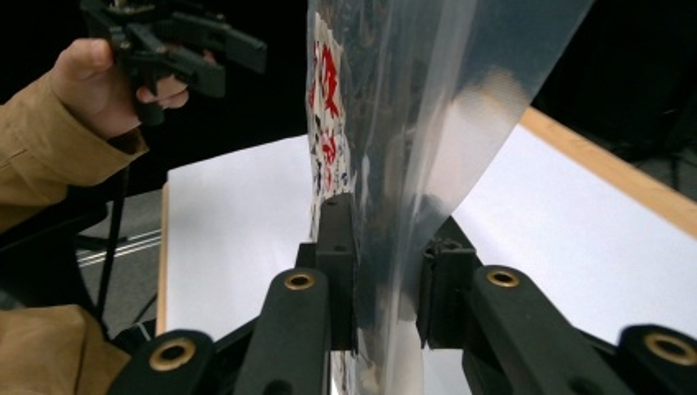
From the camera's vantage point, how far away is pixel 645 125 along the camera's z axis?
134.4cm

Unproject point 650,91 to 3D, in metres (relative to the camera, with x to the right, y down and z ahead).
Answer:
(1.090, -0.387, 1.274)

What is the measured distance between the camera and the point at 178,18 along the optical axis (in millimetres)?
302

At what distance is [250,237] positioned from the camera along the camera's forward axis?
15.86 inches

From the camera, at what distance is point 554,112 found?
58.63 inches

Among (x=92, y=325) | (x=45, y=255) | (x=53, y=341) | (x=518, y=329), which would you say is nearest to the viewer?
(x=518, y=329)

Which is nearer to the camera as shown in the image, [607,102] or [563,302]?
[563,302]

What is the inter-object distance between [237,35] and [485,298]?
311 mm

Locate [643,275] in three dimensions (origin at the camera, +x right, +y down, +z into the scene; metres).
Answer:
(0.272, 0.070, 0.325)

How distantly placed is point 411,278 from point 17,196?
1.518 ft

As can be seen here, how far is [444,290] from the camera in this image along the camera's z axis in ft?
0.261

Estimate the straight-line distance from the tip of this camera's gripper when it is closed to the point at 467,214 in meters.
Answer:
0.316

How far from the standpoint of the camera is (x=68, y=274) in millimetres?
477

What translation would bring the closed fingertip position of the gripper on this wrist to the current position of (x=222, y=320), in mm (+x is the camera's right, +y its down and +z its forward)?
(-124, 104, 217)

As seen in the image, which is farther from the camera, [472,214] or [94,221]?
[94,221]

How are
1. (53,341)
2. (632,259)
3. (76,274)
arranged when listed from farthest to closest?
(76,274) > (632,259) > (53,341)

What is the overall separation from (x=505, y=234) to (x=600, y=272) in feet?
0.291

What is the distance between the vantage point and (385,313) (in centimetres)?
8.1

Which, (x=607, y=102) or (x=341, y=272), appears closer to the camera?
(x=341, y=272)

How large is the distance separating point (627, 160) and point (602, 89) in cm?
31.1

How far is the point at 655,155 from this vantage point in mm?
1432

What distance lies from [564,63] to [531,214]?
125.3cm

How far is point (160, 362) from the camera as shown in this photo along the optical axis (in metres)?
0.054

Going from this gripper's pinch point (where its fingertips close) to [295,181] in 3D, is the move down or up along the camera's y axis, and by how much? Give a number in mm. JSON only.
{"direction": "up", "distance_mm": 31}

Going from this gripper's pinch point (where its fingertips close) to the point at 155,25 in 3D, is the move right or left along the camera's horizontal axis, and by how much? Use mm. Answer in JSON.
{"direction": "left", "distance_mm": 167}

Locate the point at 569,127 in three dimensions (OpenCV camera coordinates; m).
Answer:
(0.990, -0.318, 1.579)

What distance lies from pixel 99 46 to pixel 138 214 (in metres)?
1.378
